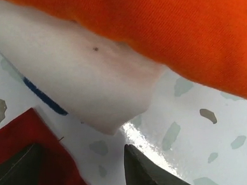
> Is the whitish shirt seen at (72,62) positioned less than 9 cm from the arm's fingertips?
Yep
